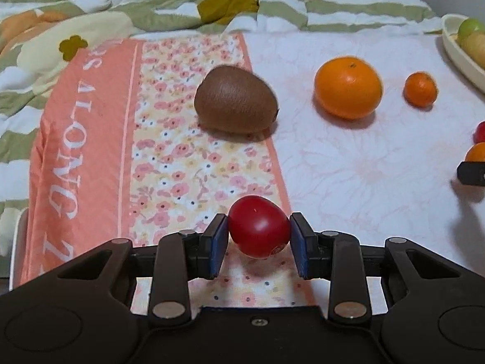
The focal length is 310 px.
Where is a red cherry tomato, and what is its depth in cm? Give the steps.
Position in the image: (259, 228)
Edge pixels: (238, 199), (278, 252)
Span in pixels = sqrt((278 - 238)^2 + (252 - 199)^2) = 66 px
Physical span ≈ 3.2 cm
Depth = focal length * physical span / span in pixels = 310 * 3.2 / 66 = 15.0 cm
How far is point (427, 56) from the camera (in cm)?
34.1
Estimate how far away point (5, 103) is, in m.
0.47
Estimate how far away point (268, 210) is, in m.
0.14
